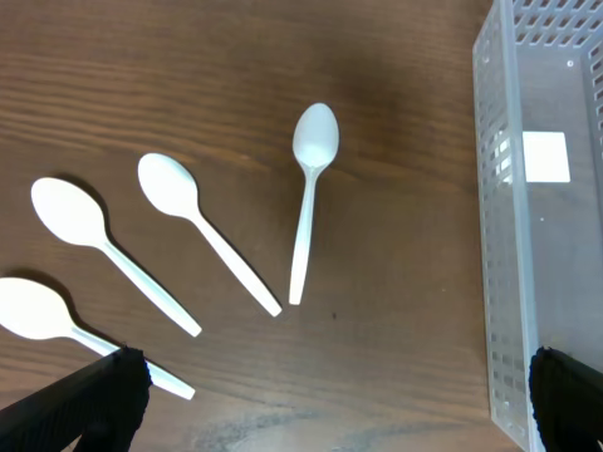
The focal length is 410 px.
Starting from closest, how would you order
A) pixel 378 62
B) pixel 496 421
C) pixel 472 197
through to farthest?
pixel 496 421 < pixel 472 197 < pixel 378 62

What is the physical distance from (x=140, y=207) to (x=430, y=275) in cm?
23.7

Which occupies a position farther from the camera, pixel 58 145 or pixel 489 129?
pixel 58 145

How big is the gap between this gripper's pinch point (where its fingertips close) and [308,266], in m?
0.227

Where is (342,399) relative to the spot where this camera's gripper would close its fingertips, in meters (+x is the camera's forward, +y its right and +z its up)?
(0.208, 0.024, -0.096)

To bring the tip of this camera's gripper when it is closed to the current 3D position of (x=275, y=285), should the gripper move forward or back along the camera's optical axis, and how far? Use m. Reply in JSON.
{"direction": "forward", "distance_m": 0.225}

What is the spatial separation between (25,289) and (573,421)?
0.355 metres

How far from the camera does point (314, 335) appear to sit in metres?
0.312

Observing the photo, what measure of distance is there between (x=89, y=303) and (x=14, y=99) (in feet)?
0.606

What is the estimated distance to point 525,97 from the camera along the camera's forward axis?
0.341m

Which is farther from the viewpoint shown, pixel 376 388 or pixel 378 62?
pixel 378 62

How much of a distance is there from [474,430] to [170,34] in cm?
40.9

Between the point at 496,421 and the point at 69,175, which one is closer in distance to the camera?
the point at 496,421

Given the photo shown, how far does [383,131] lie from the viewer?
342 millimetres

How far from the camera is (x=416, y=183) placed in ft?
1.092

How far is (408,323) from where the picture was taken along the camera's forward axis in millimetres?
311

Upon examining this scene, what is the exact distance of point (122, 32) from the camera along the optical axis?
367 millimetres

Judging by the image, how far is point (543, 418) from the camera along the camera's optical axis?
0.085 meters

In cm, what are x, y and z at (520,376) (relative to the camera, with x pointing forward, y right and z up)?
(24.1, 13.6, -9.3)

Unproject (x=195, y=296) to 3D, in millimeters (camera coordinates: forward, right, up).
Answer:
(321, -81, -55)

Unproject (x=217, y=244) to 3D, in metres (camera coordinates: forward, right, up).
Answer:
(0.326, -0.064, -0.014)

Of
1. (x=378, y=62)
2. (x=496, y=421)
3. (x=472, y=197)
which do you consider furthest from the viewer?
(x=378, y=62)

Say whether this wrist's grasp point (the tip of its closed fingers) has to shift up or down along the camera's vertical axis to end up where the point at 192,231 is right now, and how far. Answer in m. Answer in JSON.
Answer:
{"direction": "up", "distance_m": 0.029}

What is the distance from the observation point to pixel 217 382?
308mm

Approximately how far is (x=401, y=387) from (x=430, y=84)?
9.98 inches

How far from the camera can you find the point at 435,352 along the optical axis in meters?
0.307

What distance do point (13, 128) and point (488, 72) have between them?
0.386 m
